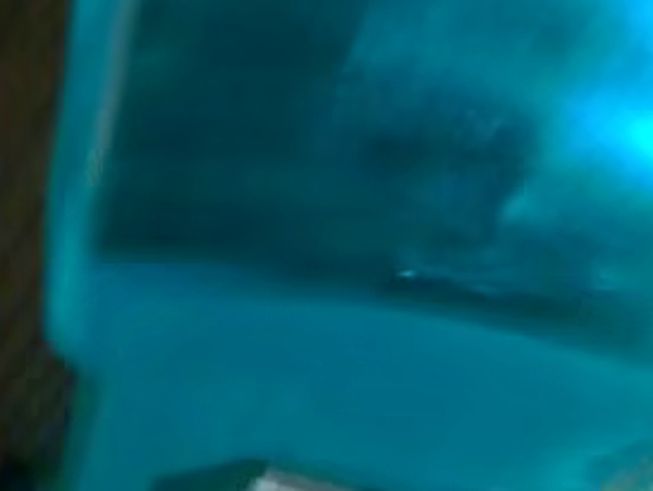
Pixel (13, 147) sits 7 centimeters from the camera.
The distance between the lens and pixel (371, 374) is 7 centimeters.
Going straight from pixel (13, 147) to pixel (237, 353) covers 3 centimeters.
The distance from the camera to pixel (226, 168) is 6 centimeters.
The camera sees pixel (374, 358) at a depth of 7 centimeters.
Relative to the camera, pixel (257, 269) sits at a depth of 7 centimeters.
